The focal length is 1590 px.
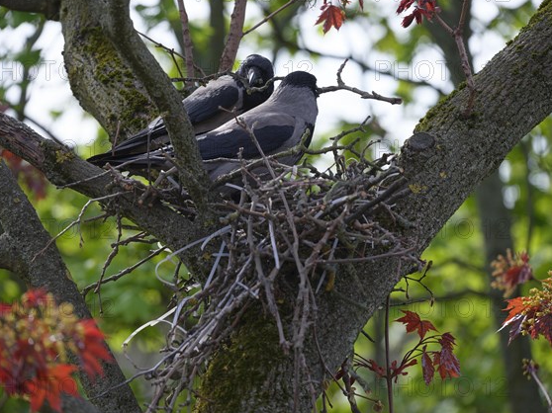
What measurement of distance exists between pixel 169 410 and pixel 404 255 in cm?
156

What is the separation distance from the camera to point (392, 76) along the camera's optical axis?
19669mm

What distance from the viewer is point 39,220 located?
27.0 feet

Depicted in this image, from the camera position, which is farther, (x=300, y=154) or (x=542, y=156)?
(x=542, y=156)

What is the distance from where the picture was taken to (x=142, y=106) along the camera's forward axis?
9.69 metres

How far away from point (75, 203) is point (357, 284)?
12459 millimetres

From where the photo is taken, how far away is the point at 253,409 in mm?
6631

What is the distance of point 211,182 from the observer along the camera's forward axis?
751 centimetres

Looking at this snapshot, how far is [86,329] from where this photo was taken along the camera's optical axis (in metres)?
5.34

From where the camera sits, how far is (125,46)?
6454 mm

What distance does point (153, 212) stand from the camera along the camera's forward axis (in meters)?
7.67

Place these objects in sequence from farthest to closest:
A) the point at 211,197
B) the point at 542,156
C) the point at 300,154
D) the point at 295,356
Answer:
the point at 542,156 → the point at 300,154 → the point at 211,197 → the point at 295,356

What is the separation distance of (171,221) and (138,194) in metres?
0.23

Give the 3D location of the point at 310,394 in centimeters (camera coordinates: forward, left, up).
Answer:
(668, -14, -79)

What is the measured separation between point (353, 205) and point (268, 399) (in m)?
1.21

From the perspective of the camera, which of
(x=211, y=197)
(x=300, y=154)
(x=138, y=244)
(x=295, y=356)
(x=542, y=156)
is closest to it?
(x=295, y=356)

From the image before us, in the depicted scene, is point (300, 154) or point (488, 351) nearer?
point (300, 154)

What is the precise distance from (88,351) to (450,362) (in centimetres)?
362

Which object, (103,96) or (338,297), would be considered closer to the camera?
(338,297)

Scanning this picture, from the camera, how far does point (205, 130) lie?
442 inches

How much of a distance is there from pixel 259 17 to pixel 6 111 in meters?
6.54

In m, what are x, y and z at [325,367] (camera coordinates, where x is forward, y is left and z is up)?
(6.80, -0.21, -0.69)

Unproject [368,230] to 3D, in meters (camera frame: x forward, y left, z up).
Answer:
(7.25, -0.42, -0.11)
